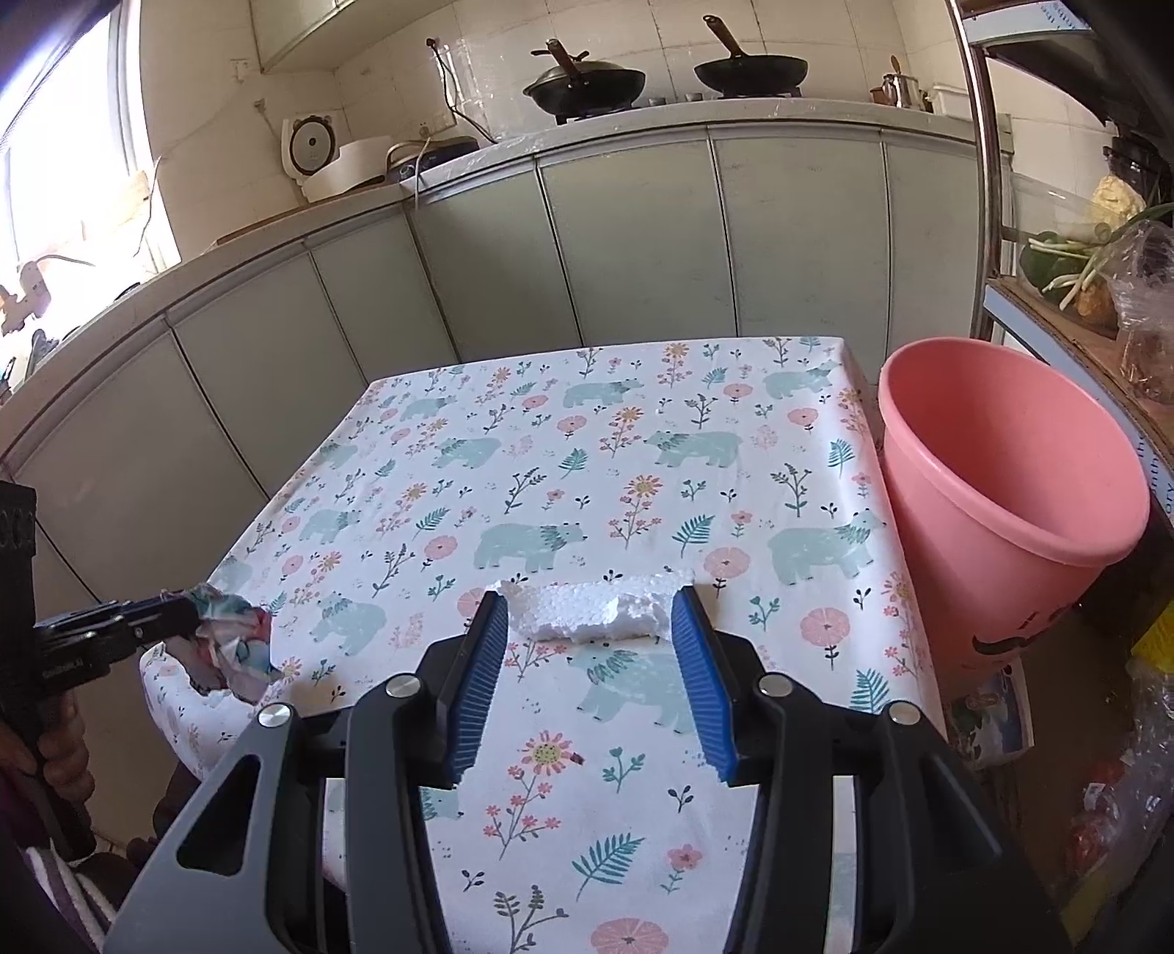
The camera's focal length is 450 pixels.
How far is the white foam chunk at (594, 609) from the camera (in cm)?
21.8
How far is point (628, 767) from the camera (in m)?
0.150
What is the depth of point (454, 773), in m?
0.062
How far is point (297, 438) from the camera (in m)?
0.730
